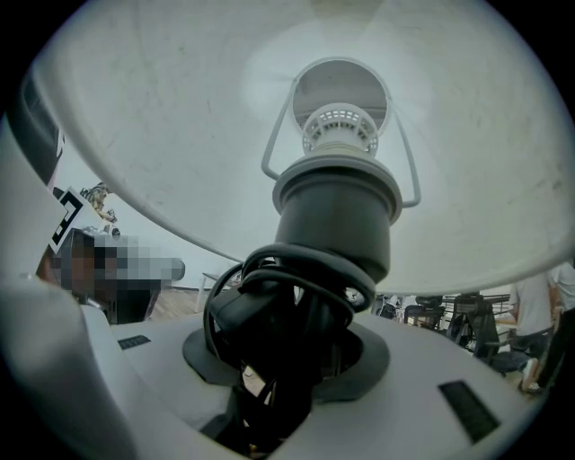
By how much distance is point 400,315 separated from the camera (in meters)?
1.70

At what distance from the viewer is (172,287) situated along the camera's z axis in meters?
2.51

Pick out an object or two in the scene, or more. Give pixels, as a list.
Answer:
- black cord (210, 311)

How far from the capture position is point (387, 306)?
1.92 m

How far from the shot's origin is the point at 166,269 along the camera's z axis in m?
2.41

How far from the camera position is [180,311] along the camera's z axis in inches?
69.66
